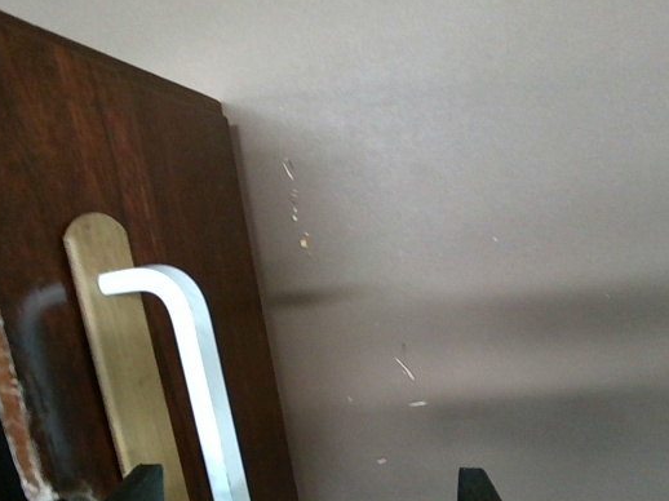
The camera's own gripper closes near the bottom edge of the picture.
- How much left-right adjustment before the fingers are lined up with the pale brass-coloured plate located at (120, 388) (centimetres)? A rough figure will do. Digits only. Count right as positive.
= -7
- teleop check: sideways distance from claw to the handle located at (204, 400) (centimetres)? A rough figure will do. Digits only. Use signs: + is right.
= -4
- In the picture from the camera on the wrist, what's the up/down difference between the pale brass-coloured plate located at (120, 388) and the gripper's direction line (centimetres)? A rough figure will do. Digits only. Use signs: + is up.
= 3
